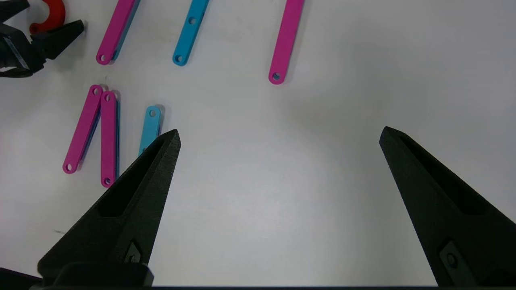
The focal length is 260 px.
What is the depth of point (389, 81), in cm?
30.1
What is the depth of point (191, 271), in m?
0.341
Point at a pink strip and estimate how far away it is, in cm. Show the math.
Location: (92, 104)
Edge pixels: (68, 173), (99, 85)
Apparent span = sqrt((99 - 68)^2 + (173 - 85)^2) = 93 px
Physical span ≈ 12.9 cm
Depth = focal length * physical span / apparent span = 260 * 12.9 / 93 = 36.1 cm
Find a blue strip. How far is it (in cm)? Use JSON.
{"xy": [182, 51], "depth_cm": 33.1}
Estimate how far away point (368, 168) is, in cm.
30.4
